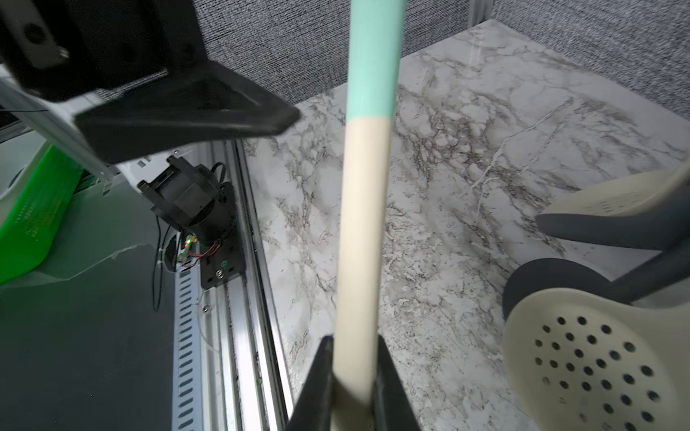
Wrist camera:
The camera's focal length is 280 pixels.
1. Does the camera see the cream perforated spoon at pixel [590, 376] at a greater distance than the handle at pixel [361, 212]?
Yes
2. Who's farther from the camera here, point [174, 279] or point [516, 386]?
Point [174, 279]
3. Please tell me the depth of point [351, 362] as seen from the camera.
~7.6 centimetres
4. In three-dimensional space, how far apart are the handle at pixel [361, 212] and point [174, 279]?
~52.0 centimetres
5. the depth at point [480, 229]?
~41.6 centimetres
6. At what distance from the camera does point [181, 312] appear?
~45.4 centimetres
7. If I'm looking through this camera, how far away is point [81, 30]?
~10.3 centimetres
